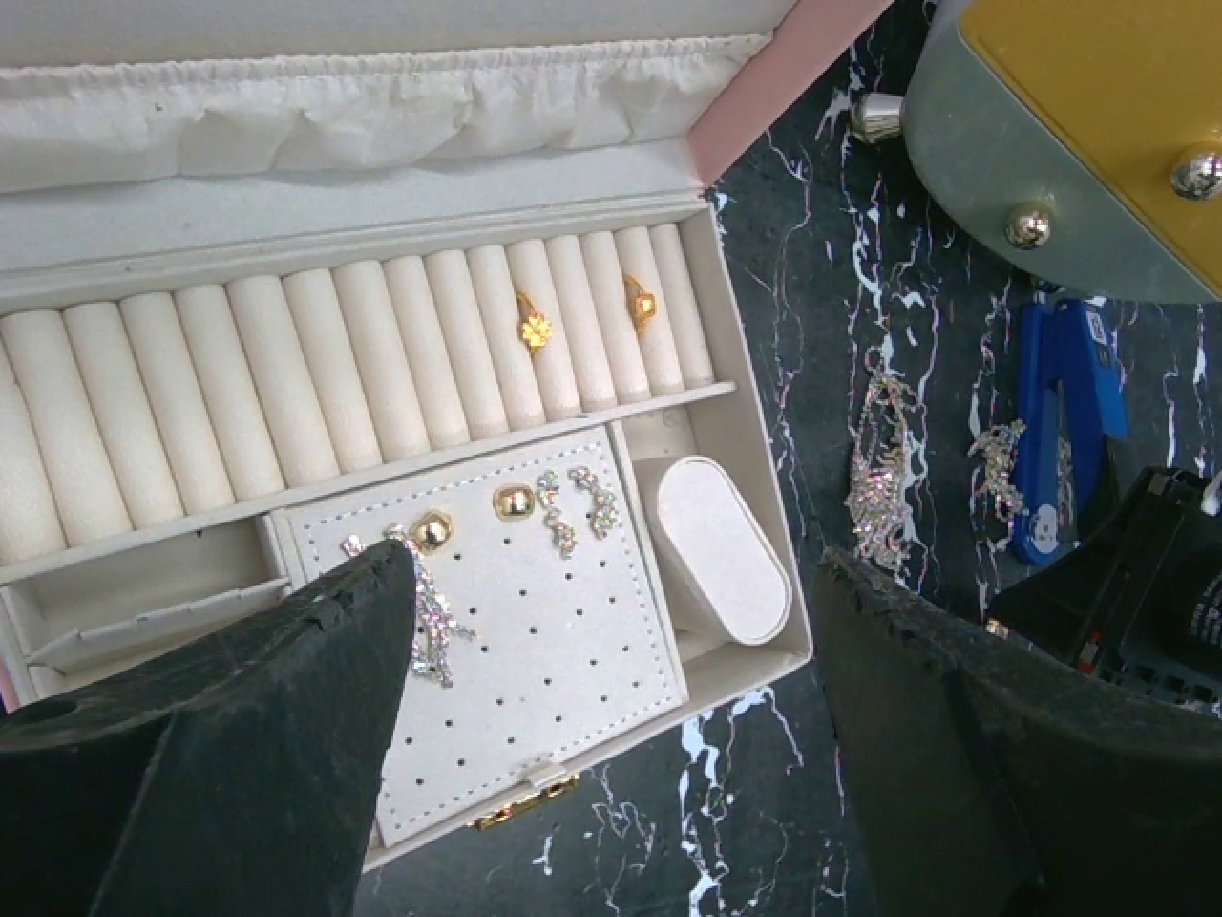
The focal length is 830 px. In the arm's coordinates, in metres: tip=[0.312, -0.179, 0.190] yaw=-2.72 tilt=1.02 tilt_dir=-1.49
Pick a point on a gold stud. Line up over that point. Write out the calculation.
Gold stud: at (510, 501)
Spot straight below the gripper: (441, 545)
Error right in the picture ≈ 0.021 m
Error up in the picture ≈ 0.013 m
Picture right, in the arm's axes = (cos(yaw), sin(yaw)) = (cos(-2.72), sin(-2.72)) = (-0.912, -0.409)
Picture up, in the arm's axes = (-sin(yaw), cos(yaw)) = (0.409, -0.912)
Move = error right × picture right + error up × picture up = 0.021 × (-0.912, -0.409) + 0.013 × (0.409, -0.912) = (-0.014, -0.020) m
Target = tip + move = (0.312, -0.179) + (-0.014, -0.020) = (0.298, -0.199) m
Length of the move = √((-0.014)² + (-0.020)²) = 0.024 m
Lined up before moving (within 0.02 m)? 0.024 ≥ 0.02, so no
